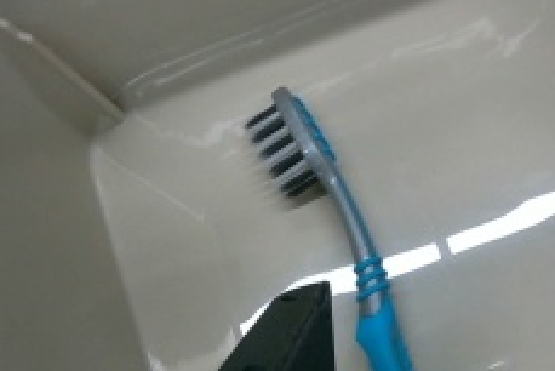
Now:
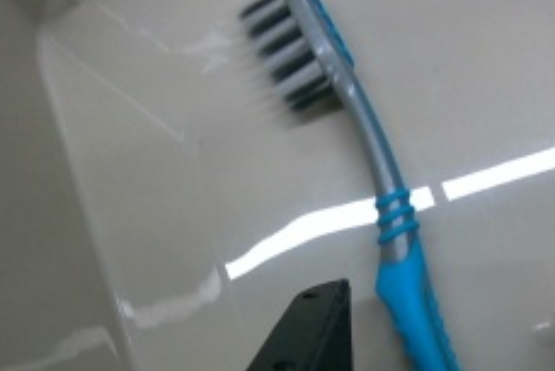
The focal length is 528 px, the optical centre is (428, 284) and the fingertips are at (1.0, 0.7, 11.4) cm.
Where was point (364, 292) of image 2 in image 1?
[347, 343]
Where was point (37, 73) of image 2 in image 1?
[89, 178]
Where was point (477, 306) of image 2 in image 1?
[441, 350]
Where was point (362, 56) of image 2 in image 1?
[343, 152]
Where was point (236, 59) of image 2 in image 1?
[243, 158]
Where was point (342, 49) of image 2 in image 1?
[326, 149]
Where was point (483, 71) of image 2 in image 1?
[443, 157]
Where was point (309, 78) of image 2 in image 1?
[299, 172]
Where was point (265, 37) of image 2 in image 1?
[264, 142]
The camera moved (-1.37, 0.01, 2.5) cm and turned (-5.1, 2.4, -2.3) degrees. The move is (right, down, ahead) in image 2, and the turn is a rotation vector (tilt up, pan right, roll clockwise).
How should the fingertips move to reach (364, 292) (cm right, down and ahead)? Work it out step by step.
In image 1: (347, 343)
Lens distortion: small
Without the rotation = (347, 343) rotated by (5.1, -2.4, 2.3) degrees = (323, 292)
Shift in x = 323 - 364 = -41 px
Pixels from centre = 323 - 428 = -105 px
Depth = (focal length · move right - pixels from centre · move ahead) / shift = (528 · (-1.37) - (-105) · 2.5) / (-41) = (-723.36 - (-262.5)) / (-41) = -460.86 / (-41) = 11.2 cm
Right of the camera = (x - centre x) · depth / focal length = (364 - 428) · 11.2 / 528 = -1.4 cm
Down from the camera = (y - centre y) · depth / focal length = (292 - 284) · 11.2 / 528 = 0.2 cm
Offset = (right, down, depth) - fingertips = (-1.4, 0.2, 11.2) - (1.0, 0.7, 11.4) = (-2.4, -0.5, -0.2) cm
Between the fingers? maybe
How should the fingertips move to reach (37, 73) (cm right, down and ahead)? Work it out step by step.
In image 1: (89, 178)
Lens distortion: small
Without the rotation = (89, 178) rotated by (5.1, -2.4, 2.3) degrees = (54, 109)
Shift in y = 109 - 73 = 36 px
Pixels from centre = 109 - 284 = -175 px
Depth = (focal length · move down - pixels from centre · move ahead) / shift = (528 · 0.01 - (-175) · 2.5) / 36 = (5.28 - (-437.5)) / 36 = 442.78 / 36 = 12.3 cm
Right of the camera = (x - centre x) · depth / focal length = (37 - 428) · 12.3 / 528 = -9.1 cm
Down from the camera = (y - centre y) · depth / focal length = (73 - 284) · 12.3 / 528 = -4.9 cm
Offset = (right, down, depth) - fingertips = (-9.1, -4.9, 12.3) - (1.0, 0.7, 11.4) = (-10.1, -5.6, 0.9) cm
Between the fingers? no
